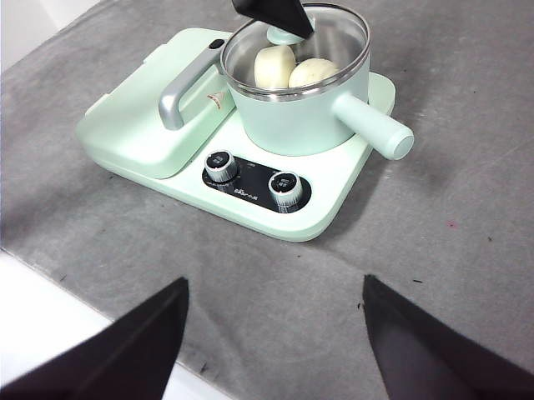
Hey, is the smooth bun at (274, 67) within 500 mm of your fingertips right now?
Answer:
yep
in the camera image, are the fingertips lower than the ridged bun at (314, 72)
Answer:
Yep.
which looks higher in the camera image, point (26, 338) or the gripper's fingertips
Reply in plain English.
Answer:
The gripper's fingertips are higher in the camera image.
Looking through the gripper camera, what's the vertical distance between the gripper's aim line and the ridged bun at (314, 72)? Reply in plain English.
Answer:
In the end effector frame, the vertical misalignment between the approach axis and the ridged bun at (314, 72) is 53 mm up.
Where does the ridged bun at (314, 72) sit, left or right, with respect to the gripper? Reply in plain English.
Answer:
In this image, the ridged bun at (314, 72) sits on the gripper's right.
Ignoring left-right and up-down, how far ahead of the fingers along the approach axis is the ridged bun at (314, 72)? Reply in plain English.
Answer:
Only counting the approach direction, the ridged bun at (314, 72) is forward of the fingertip plane by 320 mm.
